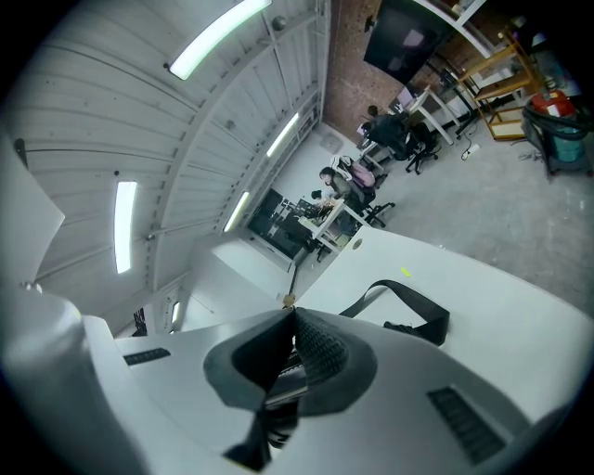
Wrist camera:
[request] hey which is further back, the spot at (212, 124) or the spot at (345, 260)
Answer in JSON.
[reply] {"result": "spot at (212, 124)"}
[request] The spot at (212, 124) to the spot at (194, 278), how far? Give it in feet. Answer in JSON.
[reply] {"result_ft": 10.7}
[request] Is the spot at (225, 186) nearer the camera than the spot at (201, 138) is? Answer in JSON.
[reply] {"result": false}
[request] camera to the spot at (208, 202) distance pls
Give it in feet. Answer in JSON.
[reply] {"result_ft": 8.1}
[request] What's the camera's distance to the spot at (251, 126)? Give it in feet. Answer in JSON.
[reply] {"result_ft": 6.5}
